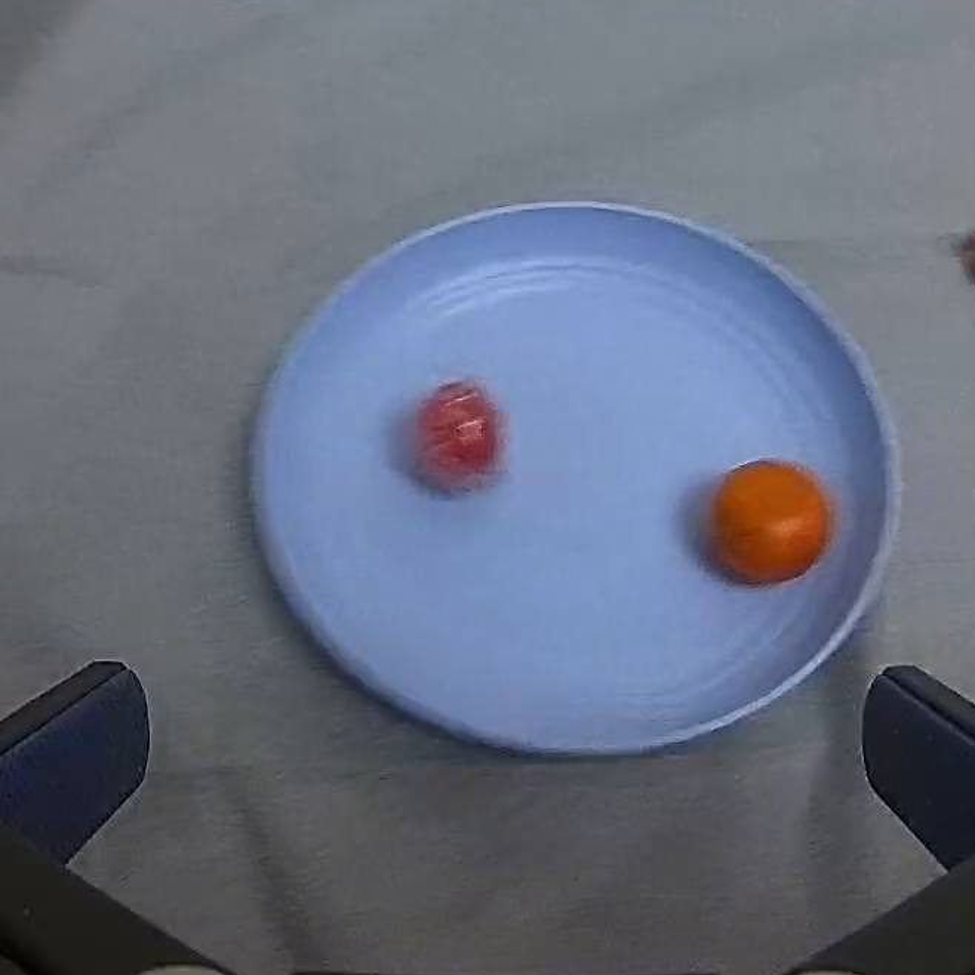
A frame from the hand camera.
If I add a logo on one half, which half keeps it off the tangerine @ column 771, row 517, left or right?
Left
If this photo were printed as a transparency, would the tangerine @ column 771, row 517 appear on the left or right when viewed face-up?
Right
When packing a bag, which of the blue plate @ column 548, row 611 or the tangerine @ column 771, row 517 is the bulkier item to fit in?
The blue plate
